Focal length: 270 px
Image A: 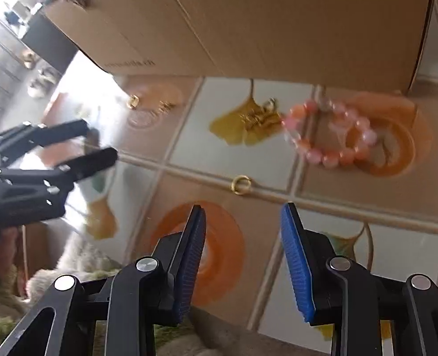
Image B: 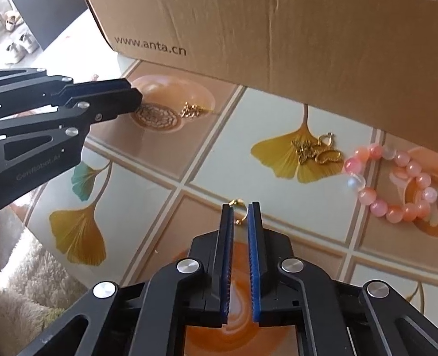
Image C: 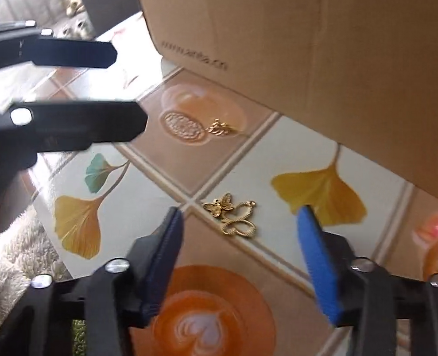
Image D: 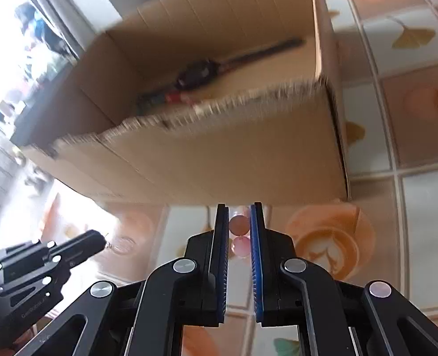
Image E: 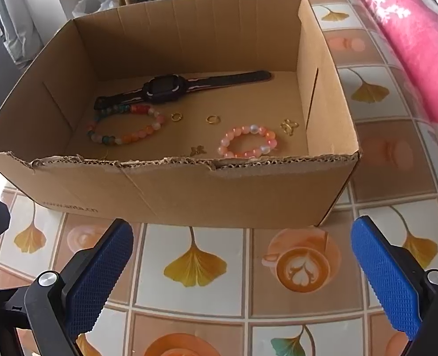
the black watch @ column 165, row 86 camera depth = 33.0 cm
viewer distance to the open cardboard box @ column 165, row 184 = 17.4 cm
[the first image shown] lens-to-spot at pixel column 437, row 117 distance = 13.4 cm
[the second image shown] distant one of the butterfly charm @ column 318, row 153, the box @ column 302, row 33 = the butterfly charm
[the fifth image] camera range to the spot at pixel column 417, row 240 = 20.9 cm
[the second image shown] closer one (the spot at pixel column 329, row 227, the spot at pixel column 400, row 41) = the spot at pixel column 400, row 41
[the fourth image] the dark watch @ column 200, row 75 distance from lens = 32.2 cm
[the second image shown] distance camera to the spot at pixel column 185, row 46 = 17.1 cm
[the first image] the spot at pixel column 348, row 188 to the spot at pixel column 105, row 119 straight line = 23.0 cm
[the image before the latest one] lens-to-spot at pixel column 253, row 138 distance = 12.7 cm
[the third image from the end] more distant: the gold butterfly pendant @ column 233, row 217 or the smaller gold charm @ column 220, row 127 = the smaller gold charm
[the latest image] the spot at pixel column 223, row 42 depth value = 30.5 cm
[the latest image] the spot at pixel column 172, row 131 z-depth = 31.3 cm
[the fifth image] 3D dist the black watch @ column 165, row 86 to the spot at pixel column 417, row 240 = 33.7 cm
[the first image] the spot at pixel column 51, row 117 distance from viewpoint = 31.6 cm
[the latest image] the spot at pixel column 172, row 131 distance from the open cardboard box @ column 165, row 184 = 15.2 cm
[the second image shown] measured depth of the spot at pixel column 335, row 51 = 12.2 cm
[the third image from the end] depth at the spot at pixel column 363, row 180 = 17.4 cm
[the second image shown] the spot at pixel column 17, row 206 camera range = 16.7 cm
